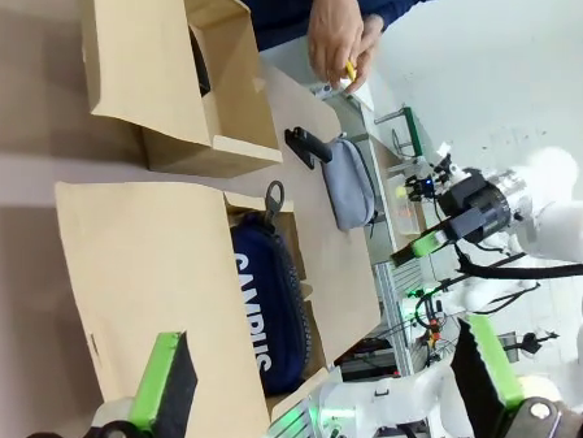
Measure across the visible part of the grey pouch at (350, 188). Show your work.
Actual size ≈ 22.2 cm
Edges: (338, 138), (360, 226)
Size in the image = √((360 − 338)² + (226 − 138)²) = 91 px
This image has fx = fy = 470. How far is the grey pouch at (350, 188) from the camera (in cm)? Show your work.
Distance = focal length × actual size ÷ size in the image = 470 × 22.2 ÷ 91 = 114.7 cm
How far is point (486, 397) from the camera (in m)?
0.112
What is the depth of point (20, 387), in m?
0.294
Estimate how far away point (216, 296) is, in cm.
42.0
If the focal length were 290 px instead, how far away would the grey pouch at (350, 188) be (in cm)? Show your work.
Distance = focal length × actual size ÷ size in the image = 290 × 22.2 ÷ 91 = 70.7 cm
